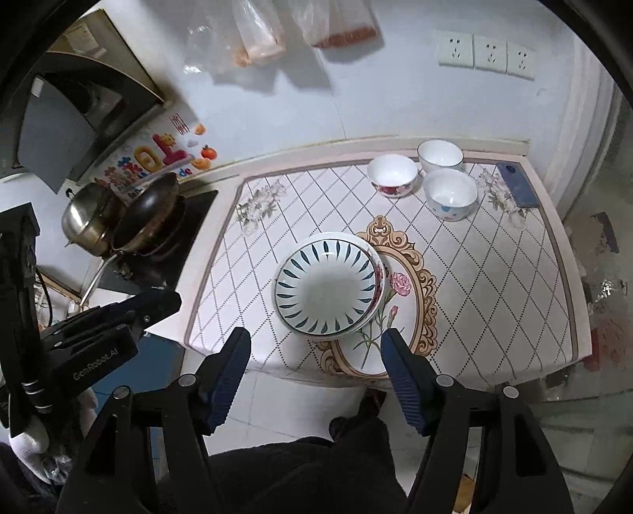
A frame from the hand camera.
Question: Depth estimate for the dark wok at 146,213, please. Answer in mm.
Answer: About 694mm

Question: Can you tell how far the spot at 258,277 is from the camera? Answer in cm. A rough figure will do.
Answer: About 52cm

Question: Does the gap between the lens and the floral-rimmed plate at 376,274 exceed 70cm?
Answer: No

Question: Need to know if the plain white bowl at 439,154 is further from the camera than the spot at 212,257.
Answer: No

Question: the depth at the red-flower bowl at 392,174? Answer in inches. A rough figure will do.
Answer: About 20in

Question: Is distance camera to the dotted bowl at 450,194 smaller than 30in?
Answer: Yes

